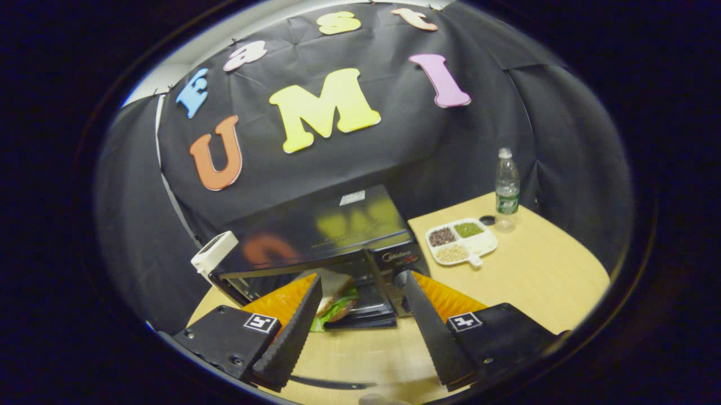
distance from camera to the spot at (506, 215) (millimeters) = 324
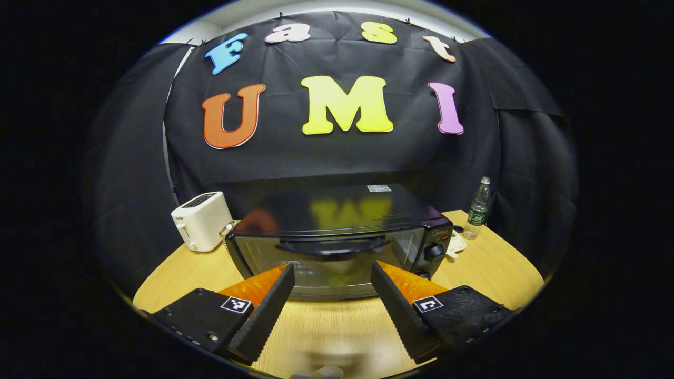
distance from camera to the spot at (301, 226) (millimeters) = 207
